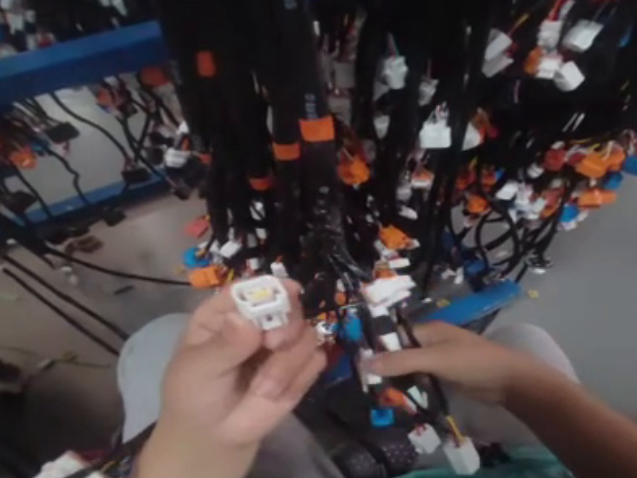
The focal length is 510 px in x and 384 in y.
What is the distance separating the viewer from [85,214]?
104.6 centimetres

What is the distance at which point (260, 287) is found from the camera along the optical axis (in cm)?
19.9

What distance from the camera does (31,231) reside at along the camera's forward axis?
42.56 inches

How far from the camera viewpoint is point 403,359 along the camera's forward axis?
32.1 centimetres

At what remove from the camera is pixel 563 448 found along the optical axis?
29.0 cm

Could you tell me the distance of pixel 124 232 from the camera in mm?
1217

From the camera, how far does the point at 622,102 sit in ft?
1.694

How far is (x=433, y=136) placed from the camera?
1.436ft

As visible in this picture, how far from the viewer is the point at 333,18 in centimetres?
39.7
